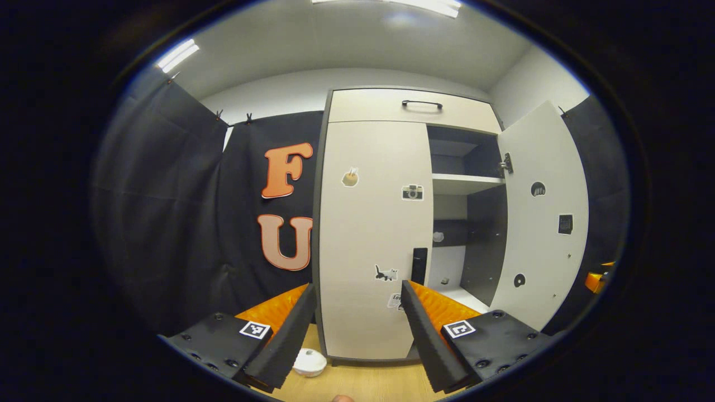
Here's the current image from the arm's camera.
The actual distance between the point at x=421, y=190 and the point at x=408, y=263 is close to 0.186 m.
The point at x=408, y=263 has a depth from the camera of 0.362 m.
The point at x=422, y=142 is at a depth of 0.396 m.
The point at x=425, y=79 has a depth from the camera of 1.406 m.
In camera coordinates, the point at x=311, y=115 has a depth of 0.931 m.
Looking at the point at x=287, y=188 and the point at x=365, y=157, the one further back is the point at x=287, y=188.
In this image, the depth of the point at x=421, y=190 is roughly 0.380 m.
